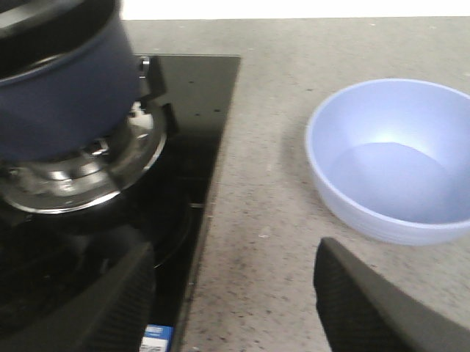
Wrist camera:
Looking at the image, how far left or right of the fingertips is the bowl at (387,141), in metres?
0.146 m right, roughly.

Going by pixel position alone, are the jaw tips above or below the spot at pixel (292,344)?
In the photo, the jaw tips are above the spot at pixel (292,344).

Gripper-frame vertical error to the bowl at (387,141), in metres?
Go 0.027 m down.

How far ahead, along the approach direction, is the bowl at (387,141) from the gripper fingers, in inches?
9.2 in or so.

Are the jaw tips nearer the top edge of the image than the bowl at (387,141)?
No.

